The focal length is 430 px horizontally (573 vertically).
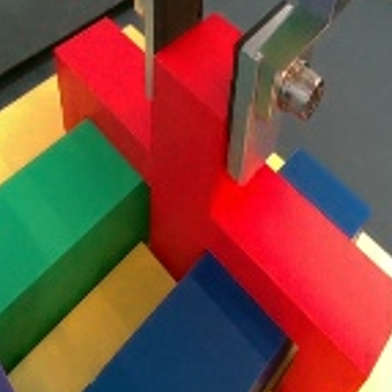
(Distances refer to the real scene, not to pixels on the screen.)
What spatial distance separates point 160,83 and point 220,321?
0.064 meters

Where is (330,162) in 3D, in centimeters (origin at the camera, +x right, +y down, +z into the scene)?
(9.4, -1.7, 30.6)

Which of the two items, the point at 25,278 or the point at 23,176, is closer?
the point at 25,278

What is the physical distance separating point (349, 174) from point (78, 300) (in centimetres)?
20.3

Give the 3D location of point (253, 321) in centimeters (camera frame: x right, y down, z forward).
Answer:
(2.0, 3.3, 14.8)

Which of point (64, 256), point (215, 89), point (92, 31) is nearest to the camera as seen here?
point (215, 89)

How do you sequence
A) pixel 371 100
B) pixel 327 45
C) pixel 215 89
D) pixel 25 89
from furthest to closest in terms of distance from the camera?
pixel 327 45 → pixel 371 100 → pixel 25 89 → pixel 215 89

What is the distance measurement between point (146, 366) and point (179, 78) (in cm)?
7.0

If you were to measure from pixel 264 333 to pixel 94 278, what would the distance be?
0.075 metres

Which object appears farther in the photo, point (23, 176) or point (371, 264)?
point (23, 176)

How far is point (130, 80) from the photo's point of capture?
0.183 m

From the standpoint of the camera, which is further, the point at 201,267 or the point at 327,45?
the point at 327,45

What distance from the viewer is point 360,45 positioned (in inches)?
15.04

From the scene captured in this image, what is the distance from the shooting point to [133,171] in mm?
176

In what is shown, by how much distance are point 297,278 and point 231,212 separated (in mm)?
28

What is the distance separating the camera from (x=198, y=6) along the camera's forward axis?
0.145 metres

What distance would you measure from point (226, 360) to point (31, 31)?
0.857ft

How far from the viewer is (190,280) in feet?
0.504

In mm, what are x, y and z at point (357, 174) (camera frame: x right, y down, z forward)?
(112, -11, 302)

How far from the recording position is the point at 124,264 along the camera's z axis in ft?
0.610

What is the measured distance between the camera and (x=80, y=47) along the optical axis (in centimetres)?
19.0

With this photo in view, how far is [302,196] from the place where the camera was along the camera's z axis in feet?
0.584

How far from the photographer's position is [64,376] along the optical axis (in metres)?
0.159
